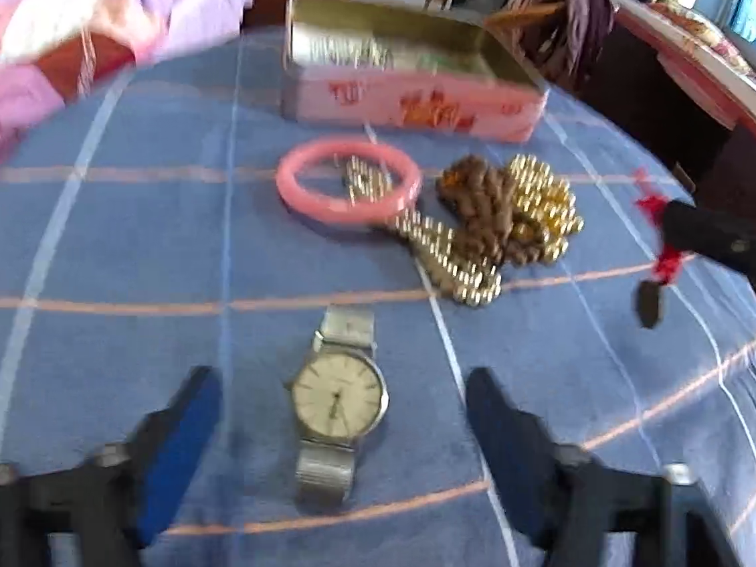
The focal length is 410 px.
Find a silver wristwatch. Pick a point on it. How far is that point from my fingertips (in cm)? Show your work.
Where the fingertips would meet: pixel (337, 372), depth ≈ 13.1 cm
Silver wristwatch: pixel (338, 391), depth ≈ 12.5 cm
Ahead = object depth − fingertip depth = 12.5 − 13.1 = -0.6 cm
Right of the fingertips ≈ 0.0 cm
Down from the fingertips ≈ 0.5 cm
Straight-line distance = √(ahead² + right² + down²) = √((-0.6)² + 0.0² + 0.5²) = 0.8 cm
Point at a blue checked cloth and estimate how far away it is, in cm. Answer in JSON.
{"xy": [85, 286], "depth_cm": 15.5}
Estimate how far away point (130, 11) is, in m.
0.57
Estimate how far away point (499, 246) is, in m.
0.18
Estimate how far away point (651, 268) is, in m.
0.22
